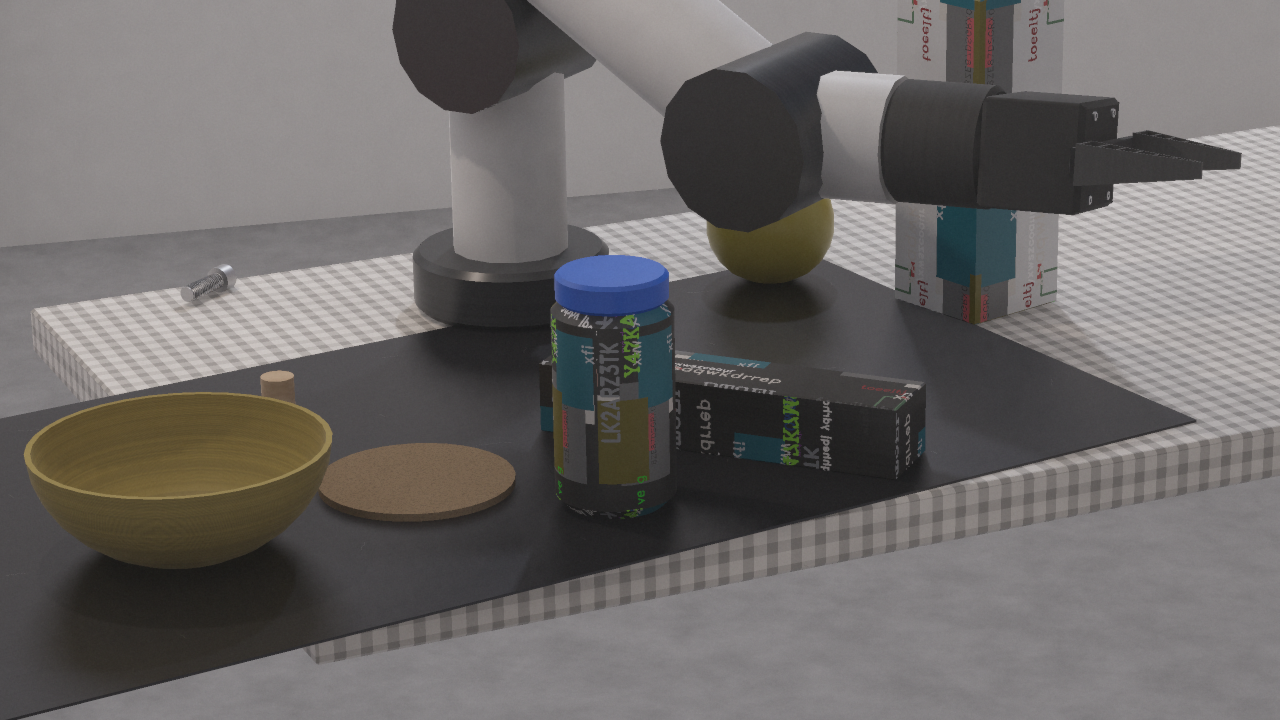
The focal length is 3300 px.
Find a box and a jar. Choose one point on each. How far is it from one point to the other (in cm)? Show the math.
Box: at (789, 414), depth ≈ 169.6 cm
Jar: at (613, 386), depth ≈ 161.1 cm
Difference in the image plane ≈ 9.1 cm
Depth difference = 169.6 - 161.1 = 8.5 cm
Total distance = √(difference in the image plane² + depth difference²) = √(9.1² + 8.5²) = 12.5 cm
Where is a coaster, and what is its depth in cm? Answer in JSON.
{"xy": [417, 482], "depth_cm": 168.1}
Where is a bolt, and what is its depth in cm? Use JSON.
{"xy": [211, 283], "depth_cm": 199.0}
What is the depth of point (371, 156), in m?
5.193
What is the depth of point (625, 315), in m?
1.604
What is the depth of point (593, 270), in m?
1.625
